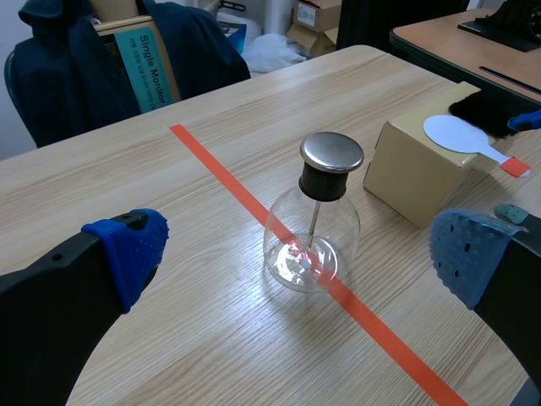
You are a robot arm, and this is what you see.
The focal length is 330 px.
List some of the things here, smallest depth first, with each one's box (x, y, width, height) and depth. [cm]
- orange tape strip: [171, 125, 296, 281]; 28.4 cm
- clear glass bottle: [264, 132, 99, 161]; 28.7 cm
- orange tape strip: [500, 157, 30, 21]; 32.4 cm
- white round paddle: [424, 115, 107, 63]; 36.1 cm
- beige cardboard box: [364, 83, 134, 145]; 37.4 cm
- black fluffy brush: [449, 91, 86, 47]; 38.0 cm
- dark blue jacket: [12, 0, 237, 147]; 51.8 cm
- brown cardboard box: [96, 16, 85, 96]; 54.7 cm
- black monitor stand: [458, 0, 83, 52]; 82.6 cm
- brown cardboard box: [287, 24, 51, 34]; 209.6 cm
- white plastic bag: [242, 34, 64, 39]; 212.5 cm

